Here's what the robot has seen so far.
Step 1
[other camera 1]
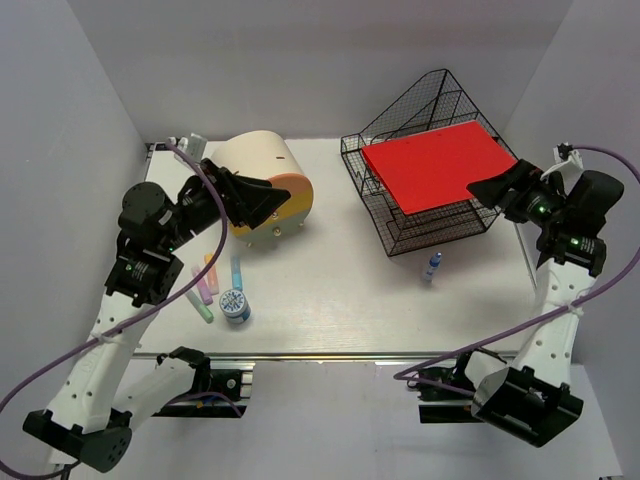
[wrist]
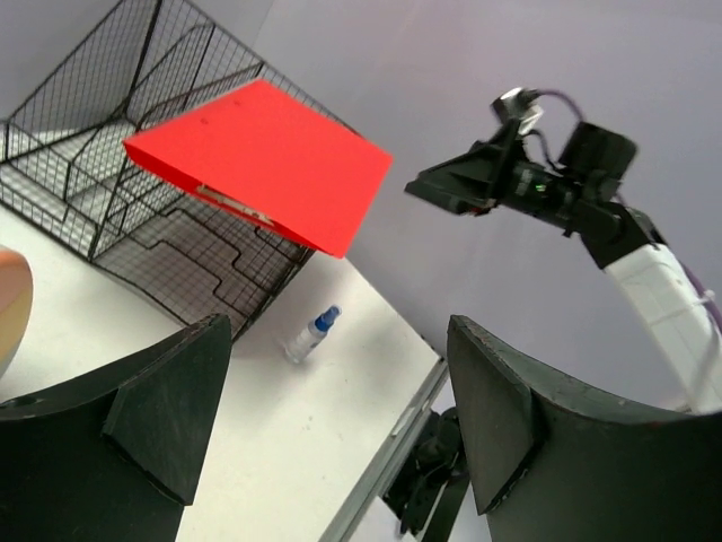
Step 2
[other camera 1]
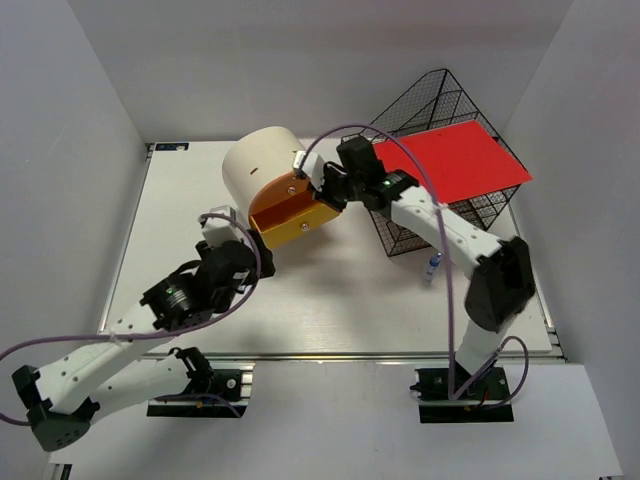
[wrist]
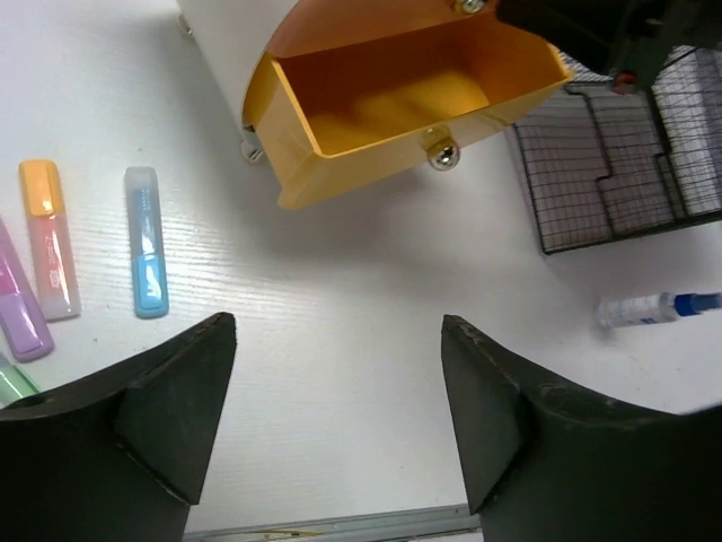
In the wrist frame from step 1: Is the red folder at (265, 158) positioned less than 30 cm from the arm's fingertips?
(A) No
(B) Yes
(A) No
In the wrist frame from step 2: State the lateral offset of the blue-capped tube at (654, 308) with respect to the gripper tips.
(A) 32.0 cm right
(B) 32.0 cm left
(A) 32.0 cm right
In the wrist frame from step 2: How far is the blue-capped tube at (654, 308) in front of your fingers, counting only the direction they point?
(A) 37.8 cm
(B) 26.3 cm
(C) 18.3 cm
(C) 18.3 cm
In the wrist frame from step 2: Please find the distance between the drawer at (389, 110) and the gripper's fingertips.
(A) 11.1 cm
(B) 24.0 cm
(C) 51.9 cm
(B) 24.0 cm
